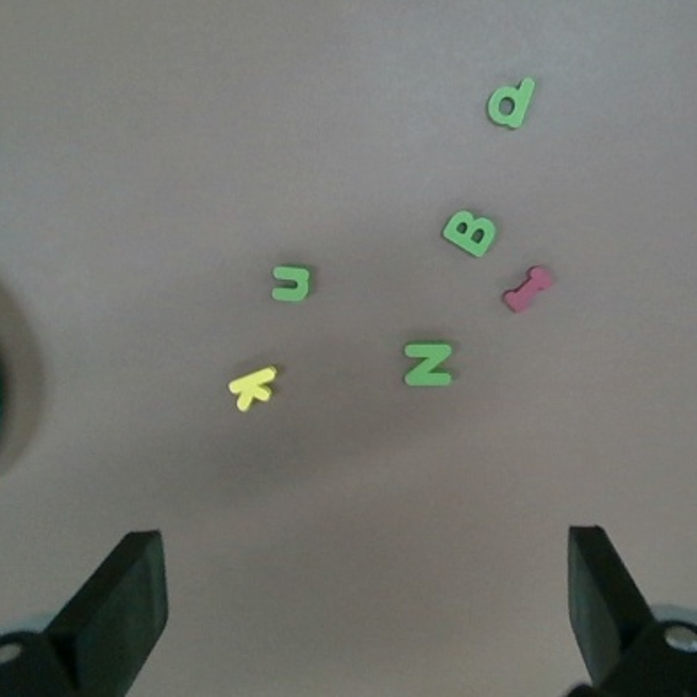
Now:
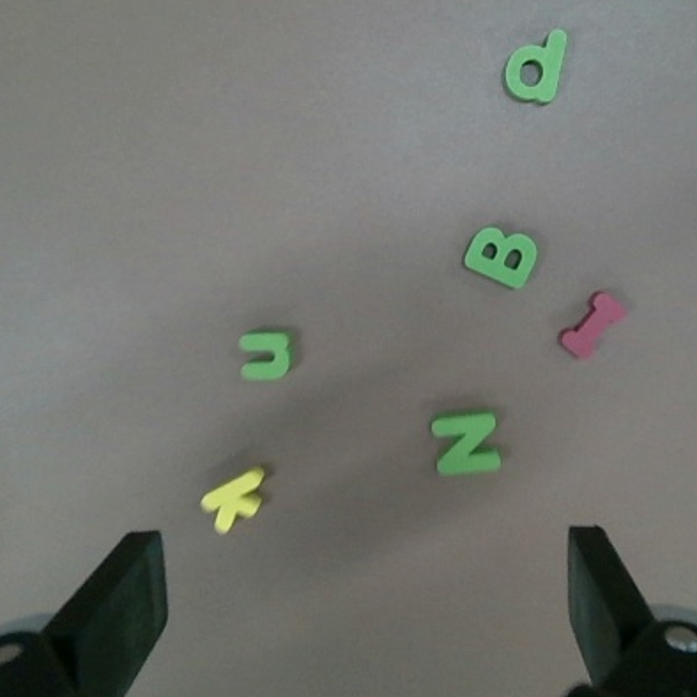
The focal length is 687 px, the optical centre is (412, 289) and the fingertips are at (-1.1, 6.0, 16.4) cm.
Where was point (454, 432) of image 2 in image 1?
[420, 355]
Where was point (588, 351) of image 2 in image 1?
[522, 308]
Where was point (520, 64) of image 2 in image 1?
[500, 99]
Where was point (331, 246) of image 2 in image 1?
[348, 210]
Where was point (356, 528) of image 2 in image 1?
[340, 418]
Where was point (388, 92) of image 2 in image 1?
[403, 105]
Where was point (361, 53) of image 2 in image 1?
[387, 75]
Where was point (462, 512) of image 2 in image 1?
[421, 414]
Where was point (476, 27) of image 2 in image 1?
[472, 68]
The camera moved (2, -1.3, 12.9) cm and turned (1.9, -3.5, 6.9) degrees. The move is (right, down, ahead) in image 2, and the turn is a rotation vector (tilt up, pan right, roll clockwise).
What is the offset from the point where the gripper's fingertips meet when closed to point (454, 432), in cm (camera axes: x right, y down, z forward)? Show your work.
Same point in image 1: (420, 355)
Lens distortion: small
Without the rotation = (420, 355) rotated by (-1.9, 3.5, -6.9) degrees = (471, 374)
Disparity in y = 374 - 432 = -58 px
Pixels from centre = 374 - 289 = 85 px
Depth = (focal length * move down - pixels from centre * move ahead) / disparity = (687 * (-1.3) - 85 * 12.9) / (-58) = (-893.1 - 1096.5) / (-58) = -1989.6 / (-58) = 34.3 cm
Right of the camera = (x - centre x) * depth / focal length = (454 - 412) * 34.3 / 687 = 2.1 cm
Down from the camera = (y - centre y) * depth / focal length = (432 - 289) * 34.3 / 687 = 7.1 cm
From the fingertips = (right, down, depth) - fingertips = (2.1, 7.1, 34.3) - (-1.1, 6.0, 16.4) = (3.2, 1.1, 17.9) cm
Is that point where the fingertips would close? no
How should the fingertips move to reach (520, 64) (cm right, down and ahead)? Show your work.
Same point in image 1: (500, 99)
Lens distortion: small
Without the rotation = (500, 99) rotated by (-1.9, 3.5, -6.9) degrees = (520, 110)
Disparity in y = 110 - 64 = 46 px
Pixels from centre = 110 - 289 = -179 px
Depth = (focal length * move down - pixels from centre * move ahead) / disparity = (687 * (-1.3) - (-179) * 12.9) / 46 = (-893.1 - (-2309.1)) / 46 = 1416 / 46 = 30.8 cm
Right of the camera = (x - centre x) * depth / focal length = (520 - 412) * 30.8 / 687 = 4.8 cm
Down from the camera = (y - centre y) * depth / focal length = (64 - 289) * 30.8 / 687 = -10.1 cm
From the fingertips = (right, down, depth) - fingertips = (4.8, -10.1, 30.8) - (-1.1, 6.0, 16.4) = (5.9, -16.1, 14.4) cm
Is that point where the fingertips would close? no
